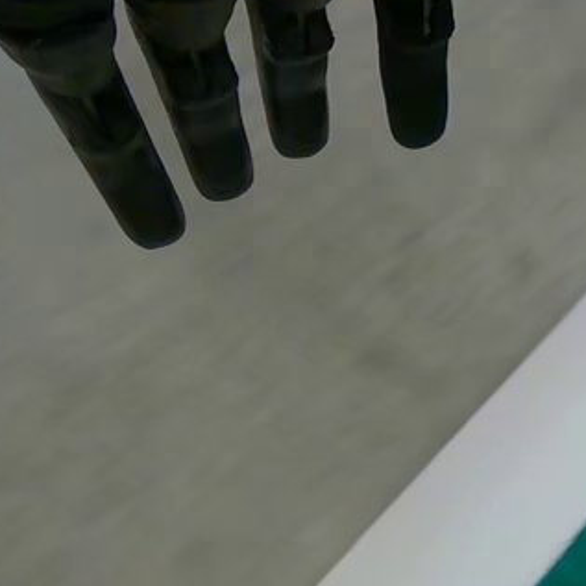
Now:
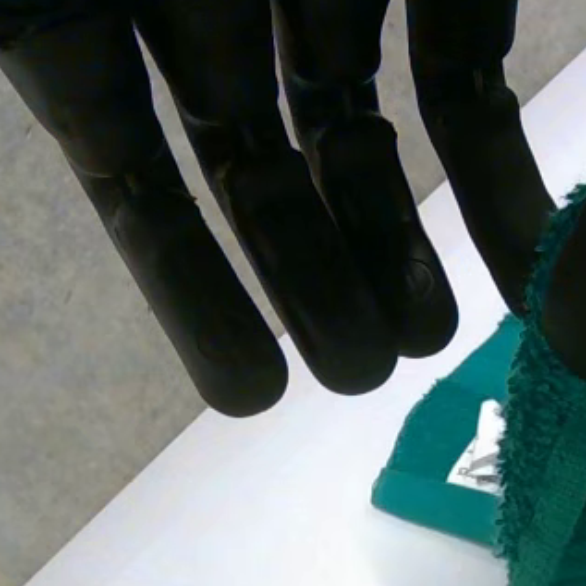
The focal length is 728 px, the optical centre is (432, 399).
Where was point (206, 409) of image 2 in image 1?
out of view
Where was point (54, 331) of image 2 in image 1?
[94, 584]
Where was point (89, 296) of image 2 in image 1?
[132, 545]
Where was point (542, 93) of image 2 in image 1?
[567, 318]
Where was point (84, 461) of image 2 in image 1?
out of view
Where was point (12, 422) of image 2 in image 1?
out of view
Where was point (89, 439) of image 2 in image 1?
out of view
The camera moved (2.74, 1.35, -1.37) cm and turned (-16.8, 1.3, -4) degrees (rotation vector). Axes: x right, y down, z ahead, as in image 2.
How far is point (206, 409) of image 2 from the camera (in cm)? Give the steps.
In image 1: out of view, so can't triangulate
Depth by eye ≈ 67.7 cm
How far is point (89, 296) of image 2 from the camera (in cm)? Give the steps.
In image 1: (132, 545)
Lens distortion: small
Without the rotation = (132, 545) rotated by (16.8, -1.3, 4) degrees = (114, 308)
Parallax in x = 114 - 89 = 25 px
Pixels from centre = 114 - 432 = -318 px
Depth = (focal length * move right - pixels from centre * move ahead) / parallax = (728 * 2.74 - (-318) * (-1.37)) / 25 = (1994.72 - 435.66) / 25 = 1559.06 / 25 = 62.4 cm
